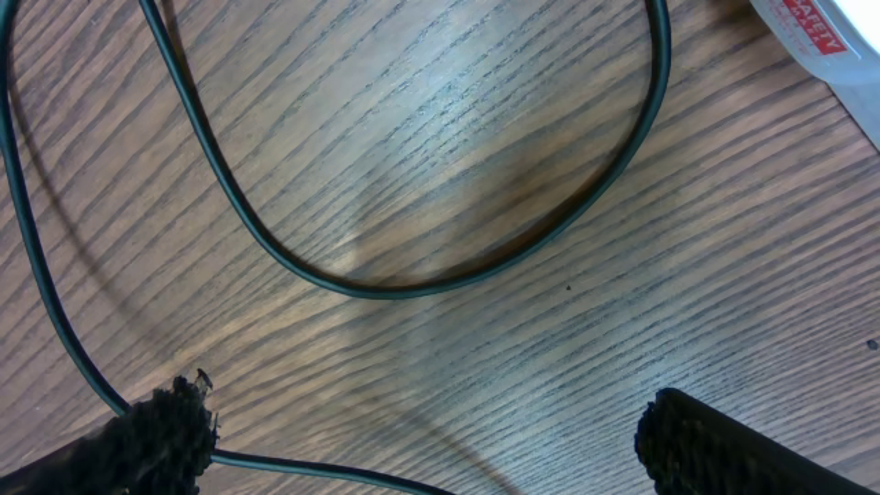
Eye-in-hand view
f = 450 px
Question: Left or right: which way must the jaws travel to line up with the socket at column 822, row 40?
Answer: right

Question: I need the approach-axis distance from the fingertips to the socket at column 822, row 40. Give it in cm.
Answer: 3.7cm

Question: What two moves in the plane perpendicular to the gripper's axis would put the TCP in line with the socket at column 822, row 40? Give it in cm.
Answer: right 8.6cm, then up 7.2cm

